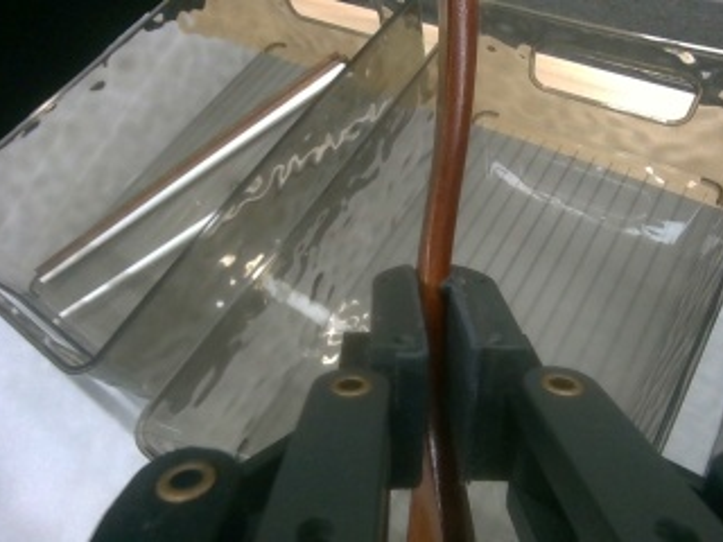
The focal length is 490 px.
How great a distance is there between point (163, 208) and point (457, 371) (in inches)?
11.54

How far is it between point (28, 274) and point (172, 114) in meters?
0.141

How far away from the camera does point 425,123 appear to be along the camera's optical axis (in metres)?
0.264

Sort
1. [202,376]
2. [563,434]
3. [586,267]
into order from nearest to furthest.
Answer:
1. [563,434]
2. [202,376]
3. [586,267]

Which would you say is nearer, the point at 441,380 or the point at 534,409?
the point at 534,409

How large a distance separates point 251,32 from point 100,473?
314mm

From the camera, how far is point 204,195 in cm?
32.9

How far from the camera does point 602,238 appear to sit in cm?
25.4

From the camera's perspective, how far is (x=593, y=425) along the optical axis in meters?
0.059

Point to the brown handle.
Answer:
[450, 145]

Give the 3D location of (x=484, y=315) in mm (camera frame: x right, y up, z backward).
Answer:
(21, -7, -82)

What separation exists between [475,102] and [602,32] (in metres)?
0.091

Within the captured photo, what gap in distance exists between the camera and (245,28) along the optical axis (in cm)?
37.1

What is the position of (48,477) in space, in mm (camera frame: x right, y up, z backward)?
(-162, -107, -261)

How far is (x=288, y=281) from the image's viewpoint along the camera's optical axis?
21.9cm

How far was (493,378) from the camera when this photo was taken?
7.3 centimetres

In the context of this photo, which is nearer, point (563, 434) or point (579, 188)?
point (563, 434)

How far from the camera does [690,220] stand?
0.812 feet
